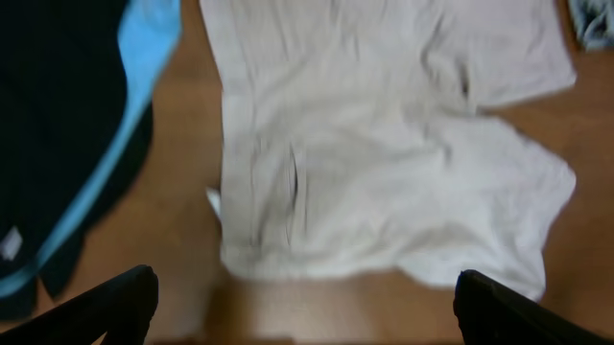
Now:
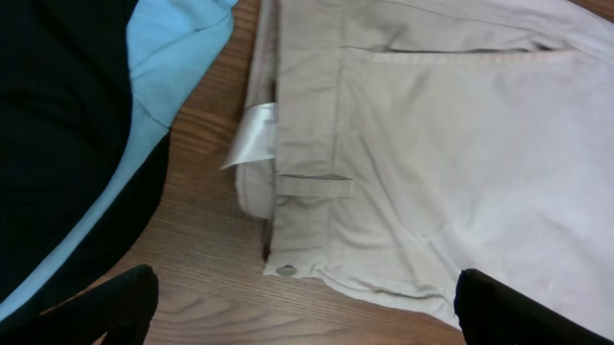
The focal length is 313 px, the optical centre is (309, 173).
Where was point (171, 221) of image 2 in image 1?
[161, 146]
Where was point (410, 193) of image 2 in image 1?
[309, 97]
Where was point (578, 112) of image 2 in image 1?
[399, 29]
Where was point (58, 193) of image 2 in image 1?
[87, 133]
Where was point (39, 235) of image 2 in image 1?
[78, 164]
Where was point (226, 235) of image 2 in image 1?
[198, 148]
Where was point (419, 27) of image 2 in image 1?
out of view
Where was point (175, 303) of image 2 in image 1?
[173, 204]
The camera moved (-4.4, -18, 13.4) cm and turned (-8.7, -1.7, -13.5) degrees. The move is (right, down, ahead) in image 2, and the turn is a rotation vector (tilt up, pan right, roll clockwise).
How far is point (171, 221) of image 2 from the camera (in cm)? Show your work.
In image 1: (161, 146)
Lens distortion: small
Without the rotation = (161, 146) rotated by (8.7, 1.7, 13.5) degrees = (184, 64)
Disparity in y = 64 - 221 = -157 px
Pixels from centre = 64 - 173 = -109 px
Depth = (focal length * move down - pixels from centre * move ahead) / disparity = (313 * (-18) - (-109) * 13.4) / (-157) = (-5634 - (-1460.6)) / (-157) = -4173.4 / (-157) = 26.6 cm
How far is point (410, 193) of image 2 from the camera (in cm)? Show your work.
In image 1: (309, 97)
Lens distortion: small
Without the rotation = (309, 97) rotated by (8.7, 1.7, 13.5) degrees = (343, 48)
Disparity in y = 48 - 193 = -145 px
Pixels from centre = 48 - 173 = -125 px
Depth = (focal length * move down - pixels from centre * move ahead) / disparity = (313 * (-18) - (-125) * 13.4) / (-145) = (-5634 - (-1675)) / (-145) = -3959 / (-145) = 27.3 cm
